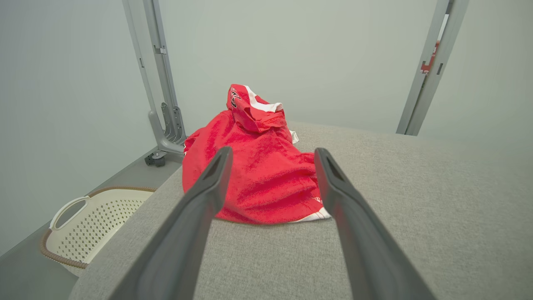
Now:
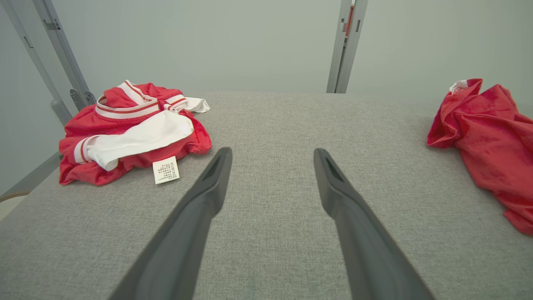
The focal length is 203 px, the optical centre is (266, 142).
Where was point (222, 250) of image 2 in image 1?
[338, 282]
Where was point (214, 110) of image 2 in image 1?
[303, 142]
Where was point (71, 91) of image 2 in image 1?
[163, 104]
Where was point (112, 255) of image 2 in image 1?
[241, 266]
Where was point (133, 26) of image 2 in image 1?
[224, 57]
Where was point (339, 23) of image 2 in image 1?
[420, 63]
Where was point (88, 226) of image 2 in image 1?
[217, 236]
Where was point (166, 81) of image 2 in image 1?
hidden
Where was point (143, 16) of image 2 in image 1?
[235, 49]
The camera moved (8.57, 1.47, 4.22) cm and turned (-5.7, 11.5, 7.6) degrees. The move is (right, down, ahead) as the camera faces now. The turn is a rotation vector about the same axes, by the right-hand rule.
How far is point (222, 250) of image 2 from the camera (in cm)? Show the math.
Same point in image 1: (338, 282)
Lens distortion: small
Without the rotation = (338, 282) rotated by (5.7, -11.5, -7.6) degrees = (306, 241)
Parallax in x = 306 - 222 = 84 px
Pixels from centre = 306 - 266 = 40 px
Depth = (focal length × move right - pixels from centre × move ahead) / parallax = (203 × 8.57 - 40 × 4.22) / 84 = (1739.71 - 168.8) / 84 = 1570.91 / 84 = 18.7 cm
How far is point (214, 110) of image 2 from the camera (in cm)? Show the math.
Same point in image 1: (303, 142)
Lens distortion: small
Without the rotation = (303, 142) rotated by (5.7, -11.5, -7.6) degrees = (260, 120)
Parallax in x = 260 - 214 = 46 px
Pixels from centre = 260 - 266 = -6 px
Depth = (focal length × move right - pixels from centre × move ahead) / parallax = (203 × 8.57 - (-6) × 4.22) / 46 = (1739.71 - (-25.32)) / 46 = 1765.03 / 46 = 38.4 cm
